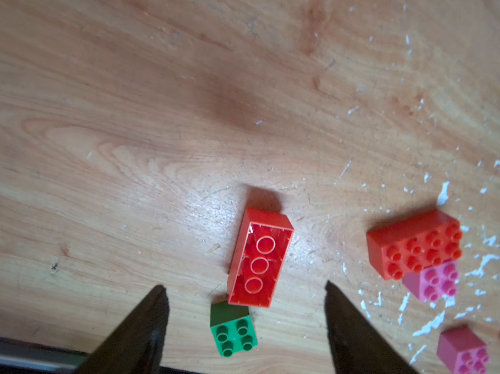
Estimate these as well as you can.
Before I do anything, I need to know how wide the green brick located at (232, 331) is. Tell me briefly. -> The green brick located at (232, 331): about 32 millimetres.
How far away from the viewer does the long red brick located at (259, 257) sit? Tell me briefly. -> Roughly 152 millimetres from the viewpoint.
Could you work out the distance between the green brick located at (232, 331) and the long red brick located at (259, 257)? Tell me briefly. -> Roughly 68 millimetres.
